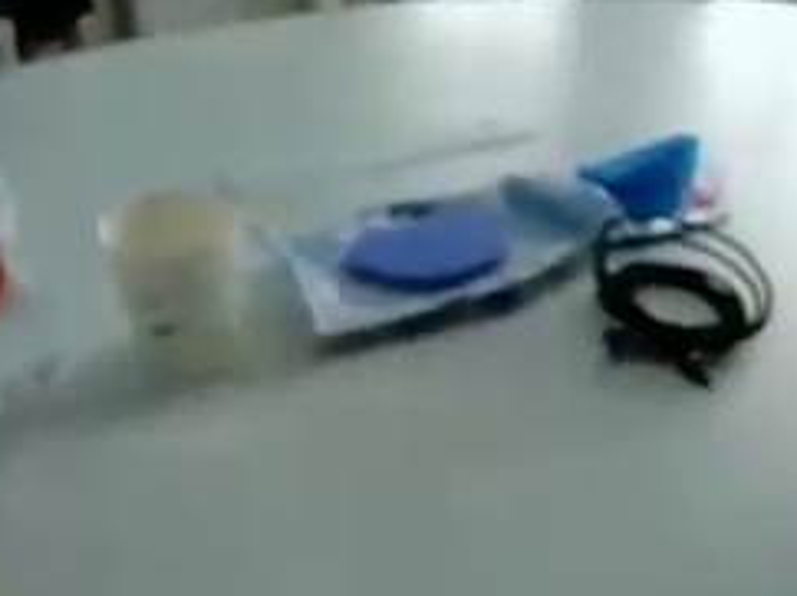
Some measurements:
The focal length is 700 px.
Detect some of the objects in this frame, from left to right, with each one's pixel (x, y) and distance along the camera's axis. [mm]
beige cup: [179, 261]; 300 mm
blue round object: [449, 248]; 431 mm
black coiled cable: [630, 258]; 460 mm
blue plastic object: [650, 182]; 503 mm

